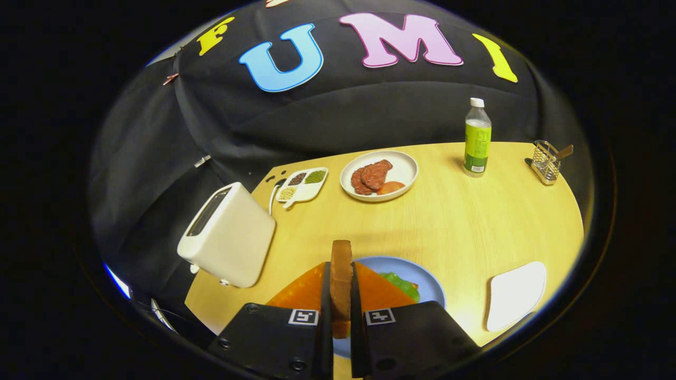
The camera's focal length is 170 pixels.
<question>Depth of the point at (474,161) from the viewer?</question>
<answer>30.7 cm</answer>
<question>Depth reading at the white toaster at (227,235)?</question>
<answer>25.0 cm</answer>
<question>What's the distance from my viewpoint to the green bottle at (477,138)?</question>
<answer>26.1 cm</answer>
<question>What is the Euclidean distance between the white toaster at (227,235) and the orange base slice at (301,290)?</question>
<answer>23.7 cm</answer>
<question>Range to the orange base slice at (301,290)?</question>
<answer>9.3 cm</answer>
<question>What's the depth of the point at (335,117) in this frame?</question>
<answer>55.3 cm</answer>
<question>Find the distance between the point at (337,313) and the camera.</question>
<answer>8.0 cm</answer>
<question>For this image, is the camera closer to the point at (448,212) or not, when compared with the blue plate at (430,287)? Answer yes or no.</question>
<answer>no</answer>
